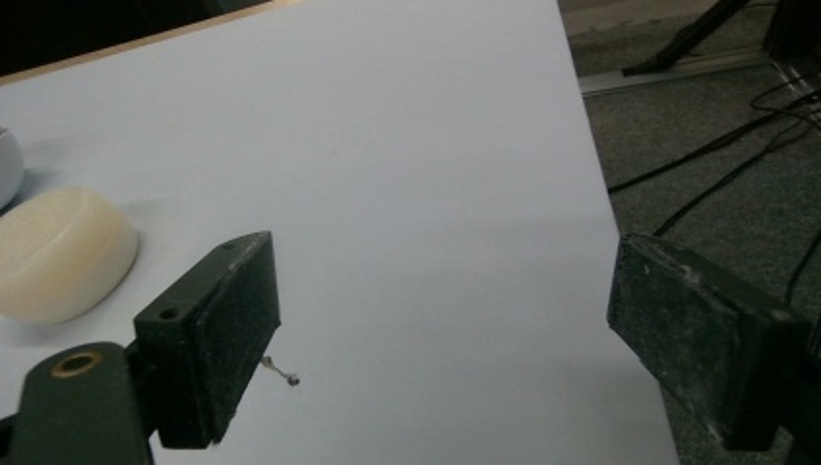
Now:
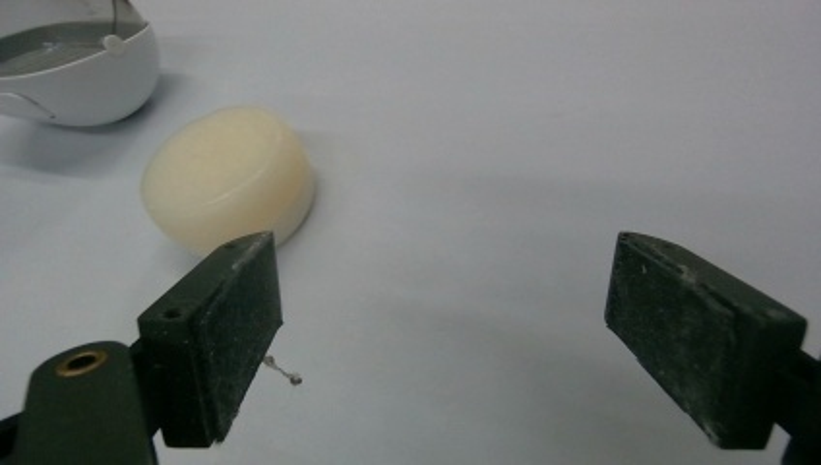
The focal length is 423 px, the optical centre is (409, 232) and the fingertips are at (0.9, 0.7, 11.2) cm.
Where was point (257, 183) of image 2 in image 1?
[60, 248]
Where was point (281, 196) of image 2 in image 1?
[89, 256]
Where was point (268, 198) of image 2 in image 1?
[73, 259]
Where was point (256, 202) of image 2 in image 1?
[58, 265]
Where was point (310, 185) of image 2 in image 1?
[132, 243]
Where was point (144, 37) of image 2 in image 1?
[5, 142]
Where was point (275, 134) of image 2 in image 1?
[82, 205]
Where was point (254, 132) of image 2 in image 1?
[63, 205]
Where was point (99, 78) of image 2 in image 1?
out of view
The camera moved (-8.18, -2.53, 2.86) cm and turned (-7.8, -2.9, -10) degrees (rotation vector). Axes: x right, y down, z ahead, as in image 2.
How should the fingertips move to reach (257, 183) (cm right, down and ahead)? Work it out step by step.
In image 1: (60, 248)
Lens distortion: small
Corrected for the turn = (60, 248) rotated by (7.8, 2.9, 10) degrees = (97, 133)
Shift in x = 97 − 257 = -160 px
Pixels from centre = 97 − 409 = -312 px
Depth = (focal length × move right − pixels from centre × move ahead) ÷ shift = (423 × (-8.18) − (-312) × 2.86) ÷ (-160) = (-3460.14 − (-892.32)) ÷ (-160) = -2567.82 ÷ (-160) = 16.0 cm
Right of the camera = (x − centre x) × depth ÷ focal length = (257 − 409) × 16.0 ÷ 423 = -5.7 cm
Down from the camera = (y − centre y) × depth ÷ focal length = (183 − 232) × 16.0 ÷ 423 = -1.9 cm
From the fingertips = (right, down, depth) − fingertips = (-5.7, -1.9, 16.0) − (0.9, 0.7, 11.2) = (-6.6, -2.6, 4.8) cm
Would the fingertips close on that exact spot? no
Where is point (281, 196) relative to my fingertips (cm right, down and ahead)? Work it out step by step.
In image 1: (89, 256)
Lens distortion: small
Corrected for the turn = (89, 256) rotated by (7.8, 2.9, 10) degrees = (124, 146)
Shift in x = 124 − 281 = -157 px
Pixels from centre = 124 − 409 = -285 px
Depth = (focal length × move right − pixels from centre × move ahead) ÷ shift = (423 × (-8.18) − (-285) × 2.86) ÷ (-157) = (-3460.14 − (-815.1)) ÷ (-157) = -2645.04 ÷ (-157) = 16.8 cm
Right of the camera = (x − centre x) × depth ÷ focal length = (281 − 409) × 16.8 ÷ 423 = -5.1 cm
Down from the camera = (y − centre y) × depth ÷ focal length = (196 − 232) × 16.8 ÷ 423 = -1.4 cm
From the fingertips = (right, down, depth) − fingertips = (-5.1, -1.4, 16.8) − (0.9, 0.7, 11.2) = (-6.0, -2.1, 5.6) cm
Would the fingertips close on that exact spot? no
